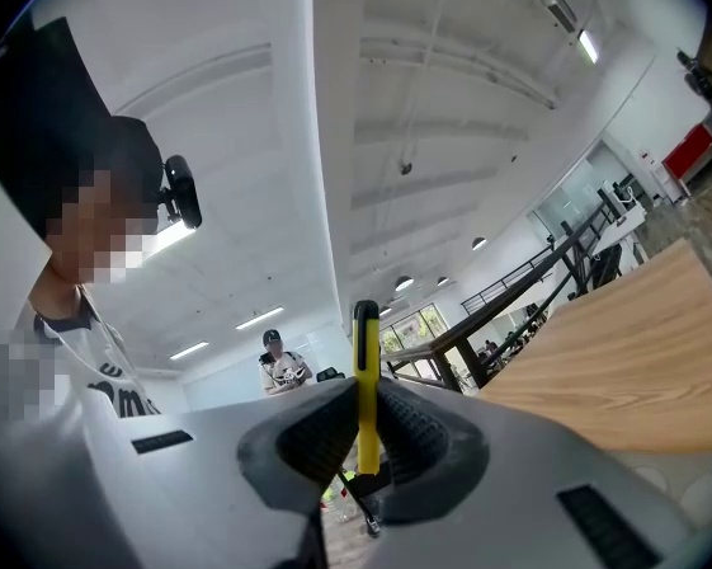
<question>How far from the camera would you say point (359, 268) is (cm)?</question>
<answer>Roughly 587.0 cm from the viewpoint.</answer>
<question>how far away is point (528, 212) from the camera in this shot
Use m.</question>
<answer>4.689 m from the camera.</answer>
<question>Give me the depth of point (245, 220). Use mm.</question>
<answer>Roughly 2815 mm.</answer>
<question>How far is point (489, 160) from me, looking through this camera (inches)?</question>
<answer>Looks like 146.6 in.</answer>
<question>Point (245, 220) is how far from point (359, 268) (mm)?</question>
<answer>The distance is about 3647 mm.</answer>
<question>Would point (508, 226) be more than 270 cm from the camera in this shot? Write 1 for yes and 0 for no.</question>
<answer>1</answer>
